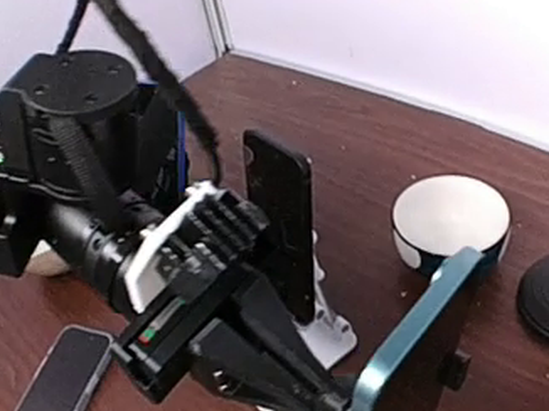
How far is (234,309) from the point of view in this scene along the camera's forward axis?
26.5cm

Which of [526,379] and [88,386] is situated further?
[88,386]

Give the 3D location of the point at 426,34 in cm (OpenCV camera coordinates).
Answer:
(19.7, -23.4, 72.9)

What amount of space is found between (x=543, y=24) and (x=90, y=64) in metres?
0.533

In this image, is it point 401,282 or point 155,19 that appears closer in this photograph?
point 401,282

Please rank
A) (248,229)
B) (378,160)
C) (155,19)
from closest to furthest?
(248,229) → (378,160) → (155,19)

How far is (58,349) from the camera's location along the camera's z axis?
564mm

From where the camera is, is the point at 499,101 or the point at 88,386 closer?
the point at 88,386

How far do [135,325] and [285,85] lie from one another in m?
0.683

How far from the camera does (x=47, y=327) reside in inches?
23.87

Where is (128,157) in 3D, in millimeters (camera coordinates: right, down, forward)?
(-72, -24, 275)

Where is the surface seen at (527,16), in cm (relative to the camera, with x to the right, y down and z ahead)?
(28.8, -23.2, 60.4)

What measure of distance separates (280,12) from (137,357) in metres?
0.772

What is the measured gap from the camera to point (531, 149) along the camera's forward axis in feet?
2.169

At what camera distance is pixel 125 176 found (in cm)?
27.9

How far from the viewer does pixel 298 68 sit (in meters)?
0.927

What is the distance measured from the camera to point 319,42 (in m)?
0.891

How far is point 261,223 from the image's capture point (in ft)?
0.682

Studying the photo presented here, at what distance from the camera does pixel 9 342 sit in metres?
0.603

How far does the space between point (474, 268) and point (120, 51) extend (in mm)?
876

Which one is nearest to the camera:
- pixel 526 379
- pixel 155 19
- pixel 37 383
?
pixel 526 379

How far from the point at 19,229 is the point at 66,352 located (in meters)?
0.305
